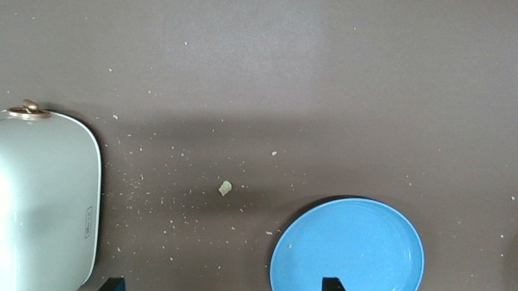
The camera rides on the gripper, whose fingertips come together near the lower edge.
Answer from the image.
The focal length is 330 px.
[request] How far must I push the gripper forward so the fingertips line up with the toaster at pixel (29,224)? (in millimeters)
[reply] 107mm
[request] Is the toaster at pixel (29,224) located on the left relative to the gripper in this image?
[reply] Yes
